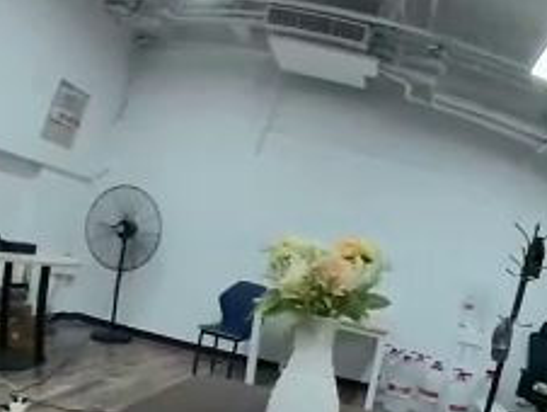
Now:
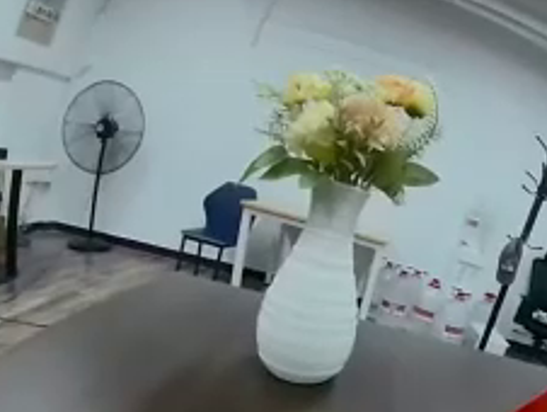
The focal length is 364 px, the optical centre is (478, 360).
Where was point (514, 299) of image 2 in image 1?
[513, 374]
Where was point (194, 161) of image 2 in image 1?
[209, 259]
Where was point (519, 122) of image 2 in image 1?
[499, 211]
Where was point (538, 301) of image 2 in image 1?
[538, 373]
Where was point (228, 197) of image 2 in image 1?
[242, 295]
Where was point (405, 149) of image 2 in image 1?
[360, 288]
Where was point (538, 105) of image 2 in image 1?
[517, 192]
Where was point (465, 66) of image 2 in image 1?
[449, 163]
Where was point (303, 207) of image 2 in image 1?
hidden
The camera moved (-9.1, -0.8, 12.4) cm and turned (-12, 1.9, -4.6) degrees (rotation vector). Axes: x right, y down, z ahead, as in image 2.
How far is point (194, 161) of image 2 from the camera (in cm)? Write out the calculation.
In image 1: (209, 259)
Lens distortion: too large to triangulate
Depth by eye ~ 236.4 cm
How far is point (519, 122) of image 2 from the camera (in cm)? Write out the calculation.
In image 1: (499, 211)
Lens distortion: too large to triangulate
Depth by eye ~ 289.6 cm
